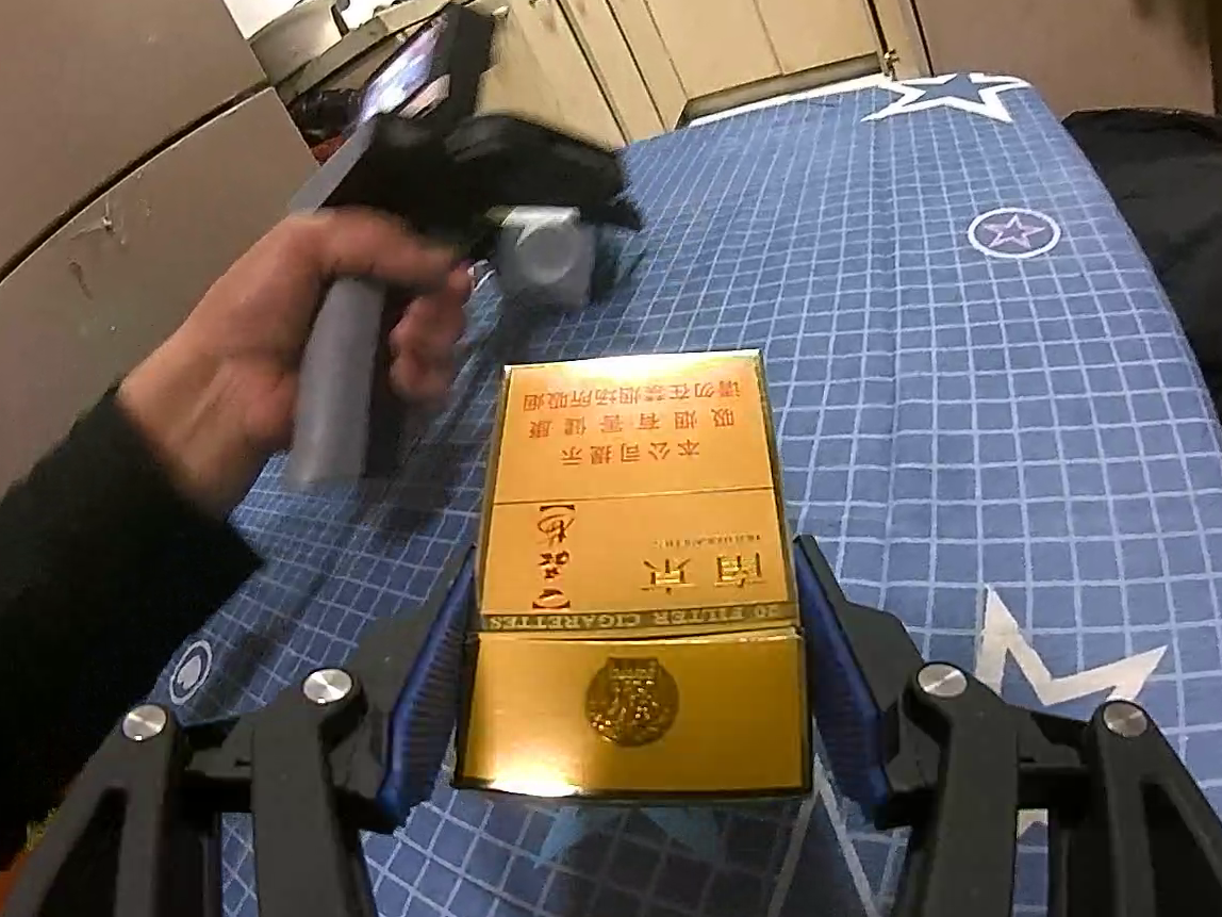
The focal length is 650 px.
> How far away does the gold cigarette box located at (633, 651) sit from the point where this was shot? Measure in m. Leave out the unit.
0.093
> the gold cigarette box located at (633, 651), width
Measure in m. Leave out the unit.
0.051
